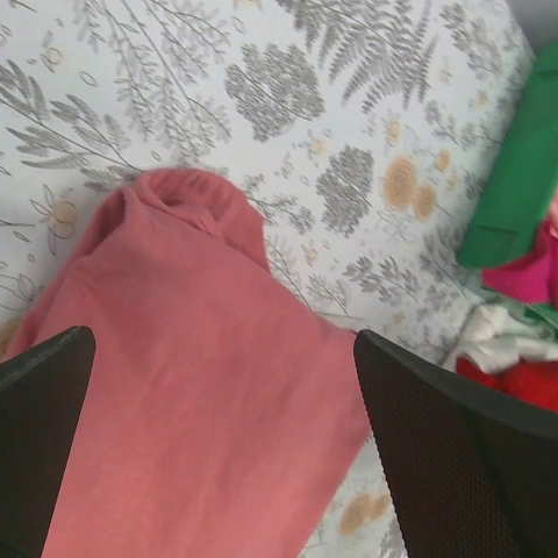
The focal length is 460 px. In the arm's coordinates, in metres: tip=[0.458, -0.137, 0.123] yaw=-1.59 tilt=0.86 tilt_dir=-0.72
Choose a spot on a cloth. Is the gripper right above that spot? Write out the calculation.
Cloth: pixel (222, 430)
Going straight down, the gripper lands at: (120, 286)
Offset right in the image ≈ 0.055 m
Offset up in the image ≈ -0.094 m
Image right, in the arm's axes = (cos(yaw), sin(yaw)) = (cos(-1.59), sin(-1.59)) = (-0.019, -1.000)
Image up, in the arm's axes = (-sin(yaw), cos(yaw)) = (1.000, -0.019)
Move = offset right · image right + offset up · image up = 0.055 · (-0.019, -1.000) + (-0.094) · (1.000, -0.019) = (-0.095, -0.053) m
Goal = tip + move = (0.458, -0.137) + (-0.095, -0.053) = (0.363, -0.190) m
Length of the move = √((-0.095)² + (-0.053)²) = 0.109 m
Lined up (within 0.02 m)? 0.109 ≥ 0.02, so no
